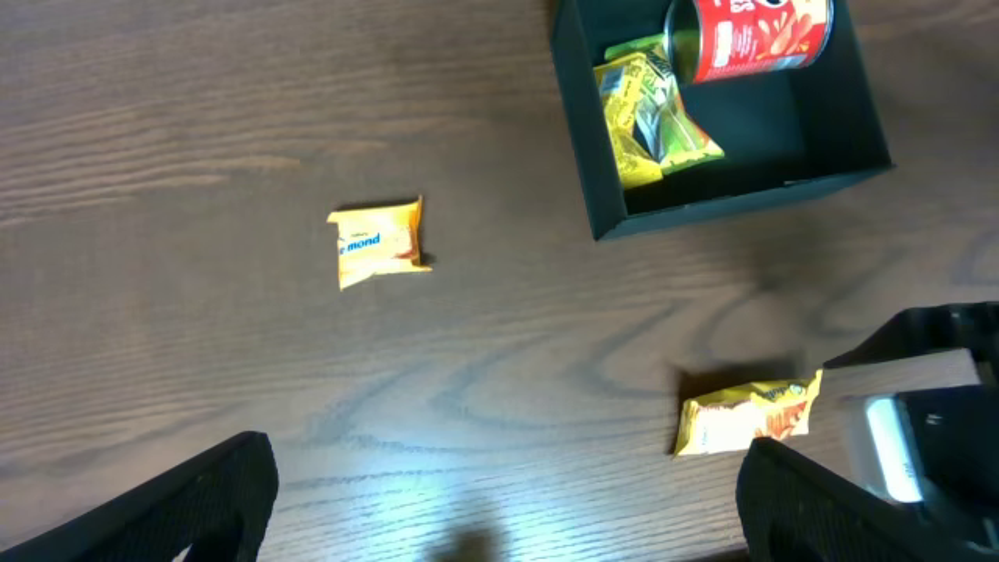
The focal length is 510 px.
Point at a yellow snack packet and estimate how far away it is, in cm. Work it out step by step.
Position in the image: (380, 242)
Endpoints: (339, 250), (418, 236)
Size in the image = √((418 - 339)² + (250 - 236)²) = 80 px
Real size ≈ 6.1 cm
Distance = focal length × real size / size in the image = 510 × 6.1 / 80 = 38.9 cm
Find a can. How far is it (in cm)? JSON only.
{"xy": [734, 38], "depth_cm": 36.7}
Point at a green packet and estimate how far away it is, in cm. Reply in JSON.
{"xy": [681, 147], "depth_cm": 39.0}
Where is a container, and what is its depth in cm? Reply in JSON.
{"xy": [803, 153], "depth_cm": 42.7}
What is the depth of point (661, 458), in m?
0.402
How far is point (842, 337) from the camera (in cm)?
41.5
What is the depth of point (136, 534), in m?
0.062
